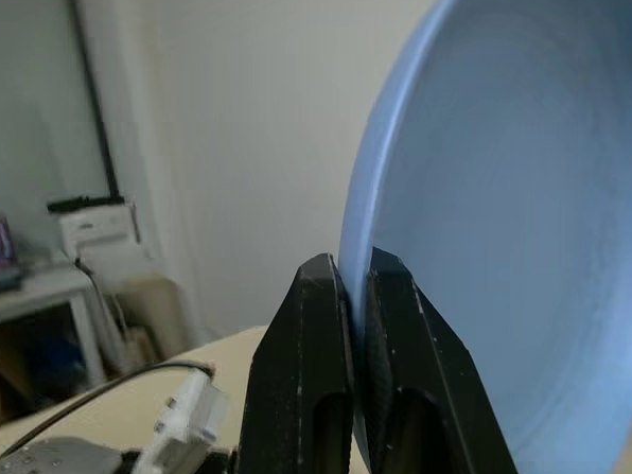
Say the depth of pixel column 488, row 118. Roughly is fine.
129 mm

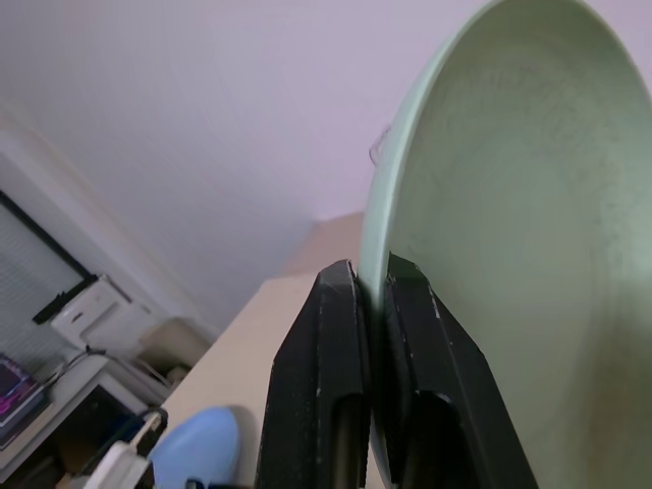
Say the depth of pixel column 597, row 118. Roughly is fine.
161 mm

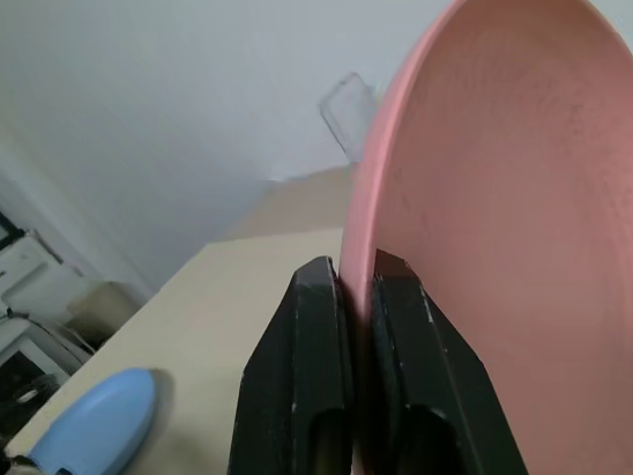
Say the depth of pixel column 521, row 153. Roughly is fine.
158 mm

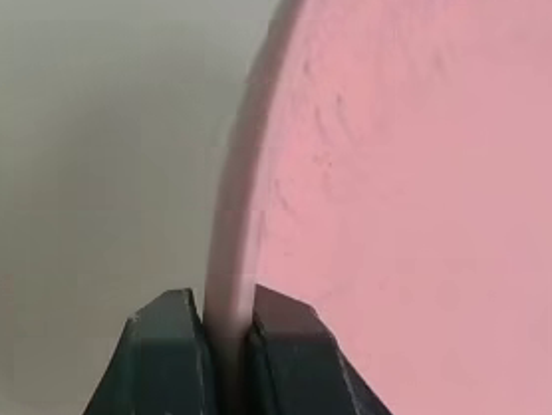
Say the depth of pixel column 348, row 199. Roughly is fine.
131 mm

